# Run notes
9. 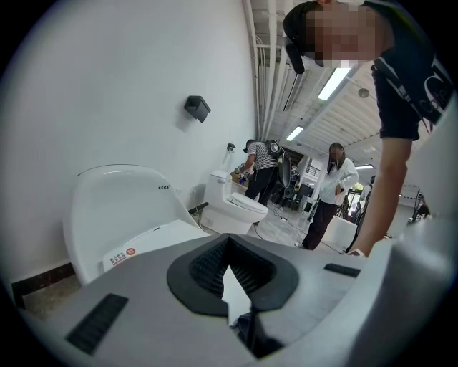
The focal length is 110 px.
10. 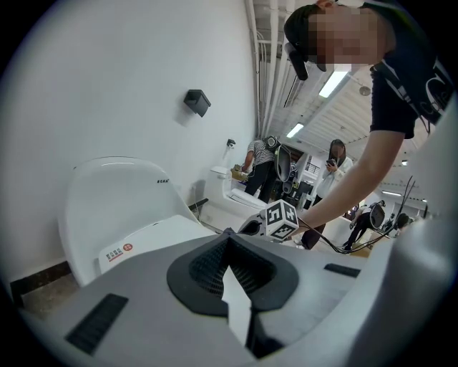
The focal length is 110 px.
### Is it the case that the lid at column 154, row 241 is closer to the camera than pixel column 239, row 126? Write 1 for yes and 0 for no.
1

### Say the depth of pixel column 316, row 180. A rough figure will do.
3813 millimetres

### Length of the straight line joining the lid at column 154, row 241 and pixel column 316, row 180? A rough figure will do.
5235 millimetres

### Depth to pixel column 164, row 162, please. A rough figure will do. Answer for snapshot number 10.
669 millimetres

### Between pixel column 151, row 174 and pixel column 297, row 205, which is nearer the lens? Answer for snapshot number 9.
pixel column 151, row 174

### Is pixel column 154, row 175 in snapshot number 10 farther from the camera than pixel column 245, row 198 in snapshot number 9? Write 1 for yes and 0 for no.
0

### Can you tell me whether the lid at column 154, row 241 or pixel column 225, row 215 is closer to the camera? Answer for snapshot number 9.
the lid at column 154, row 241

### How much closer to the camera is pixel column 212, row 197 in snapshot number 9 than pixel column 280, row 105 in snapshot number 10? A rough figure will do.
1201 millimetres

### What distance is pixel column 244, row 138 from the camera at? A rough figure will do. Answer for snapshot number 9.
2560 millimetres

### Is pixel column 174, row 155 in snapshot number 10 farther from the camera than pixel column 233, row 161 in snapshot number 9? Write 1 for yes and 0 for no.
0

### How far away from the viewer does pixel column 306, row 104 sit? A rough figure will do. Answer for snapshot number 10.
1998 millimetres

